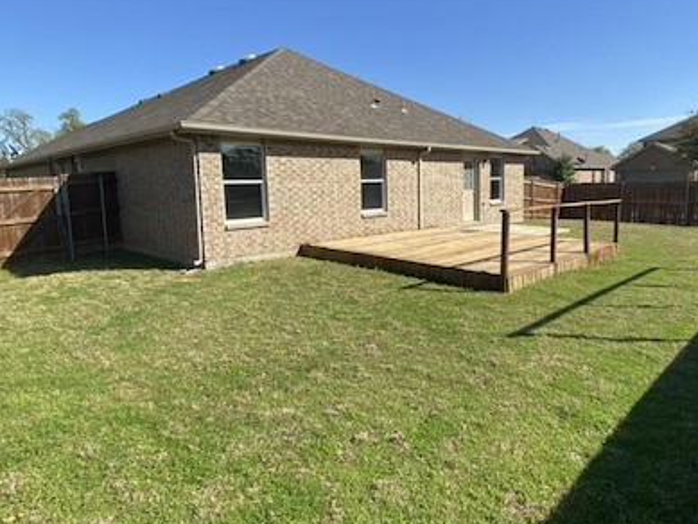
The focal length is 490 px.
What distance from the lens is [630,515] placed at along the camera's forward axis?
2.41 meters

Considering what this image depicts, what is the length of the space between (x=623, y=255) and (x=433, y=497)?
9.24 m

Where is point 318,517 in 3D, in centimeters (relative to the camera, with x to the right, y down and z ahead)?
(-14, 128, 261)

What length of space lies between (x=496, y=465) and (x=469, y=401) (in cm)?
88

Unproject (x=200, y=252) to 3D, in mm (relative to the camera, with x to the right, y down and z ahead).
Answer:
(-2741, -217, 9648)

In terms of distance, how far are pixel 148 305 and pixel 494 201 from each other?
39.1 ft

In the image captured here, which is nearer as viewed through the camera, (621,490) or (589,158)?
(621,490)

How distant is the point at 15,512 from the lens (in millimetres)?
2879

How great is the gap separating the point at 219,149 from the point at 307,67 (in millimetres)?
5532

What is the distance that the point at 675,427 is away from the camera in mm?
3188

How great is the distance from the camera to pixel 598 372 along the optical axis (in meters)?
4.15

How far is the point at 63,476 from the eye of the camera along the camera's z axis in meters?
3.17

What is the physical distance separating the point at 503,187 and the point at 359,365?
13160mm

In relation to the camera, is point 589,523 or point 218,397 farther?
point 218,397

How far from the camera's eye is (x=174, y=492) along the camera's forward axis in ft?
9.56

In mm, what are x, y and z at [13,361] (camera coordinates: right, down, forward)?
(-3222, 944, 5270)

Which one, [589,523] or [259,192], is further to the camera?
[259,192]

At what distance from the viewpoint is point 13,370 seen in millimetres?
5023

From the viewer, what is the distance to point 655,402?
140 inches

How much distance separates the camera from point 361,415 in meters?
3.68

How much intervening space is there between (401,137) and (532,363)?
8.83m

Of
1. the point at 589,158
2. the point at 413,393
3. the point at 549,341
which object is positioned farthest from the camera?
the point at 589,158

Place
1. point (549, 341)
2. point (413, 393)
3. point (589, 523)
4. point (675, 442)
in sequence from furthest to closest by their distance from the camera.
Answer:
point (549, 341)
point (413, 393)
point (675, 442)
point (589, 523)
